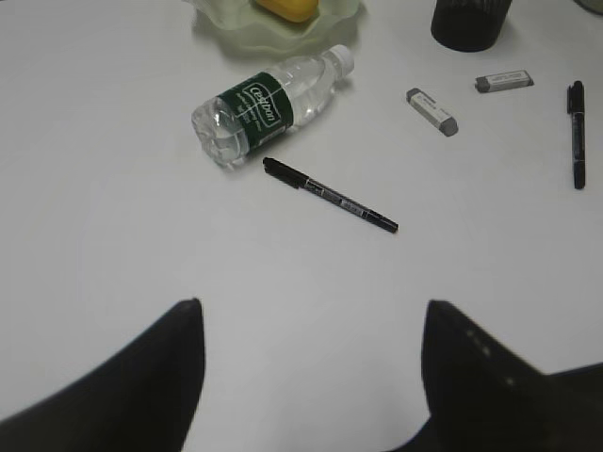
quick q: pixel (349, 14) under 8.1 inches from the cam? no
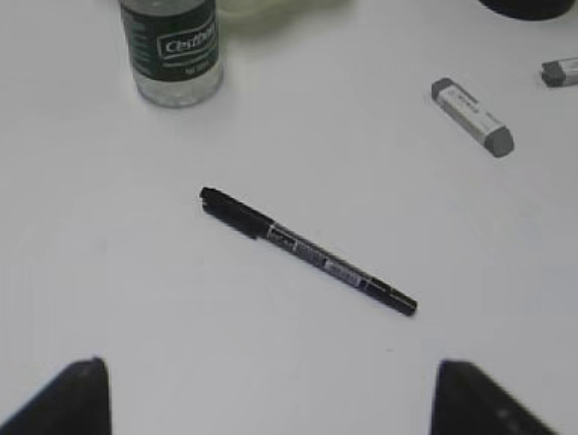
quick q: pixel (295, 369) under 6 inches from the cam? no
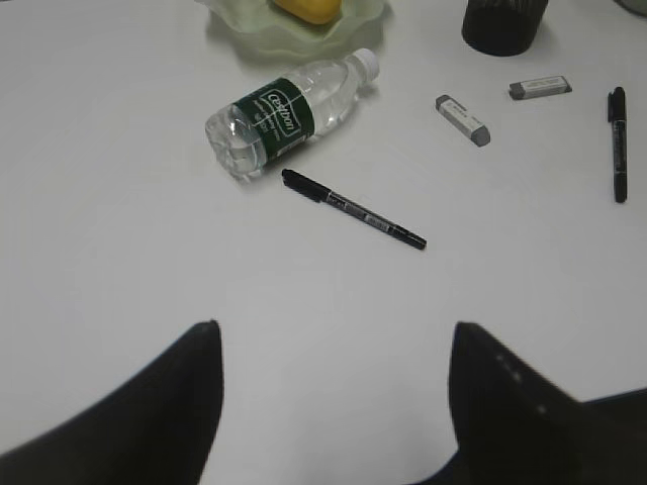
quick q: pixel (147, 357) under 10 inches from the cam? no
